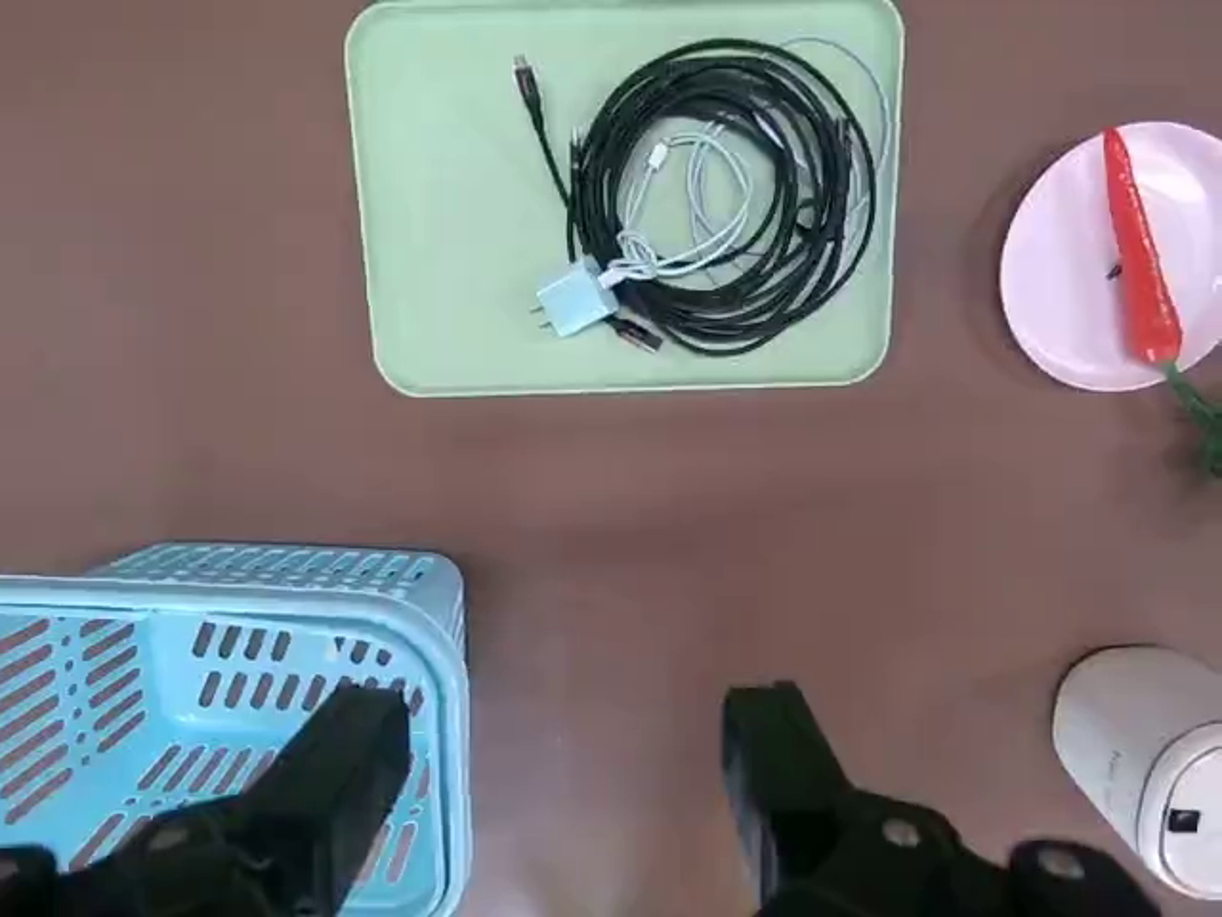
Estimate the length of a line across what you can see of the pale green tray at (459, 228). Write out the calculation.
True size ≈ 38.3 cm
Opposite edges: (358, 198), (896, 198)
Apparent size = 896 - 358 = 538 px
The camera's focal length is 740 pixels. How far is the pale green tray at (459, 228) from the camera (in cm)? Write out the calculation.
Depth = focal length · true size / apparent size = 740 · 38.3 / 538 = 52.7 cm
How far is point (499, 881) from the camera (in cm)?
66.0
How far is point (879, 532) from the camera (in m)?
0.58
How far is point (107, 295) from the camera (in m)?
0.54
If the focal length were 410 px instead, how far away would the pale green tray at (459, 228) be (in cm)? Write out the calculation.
Depth = focal length · true size / apparent size = 410 · 38.3 / 538 = 29.2 cm
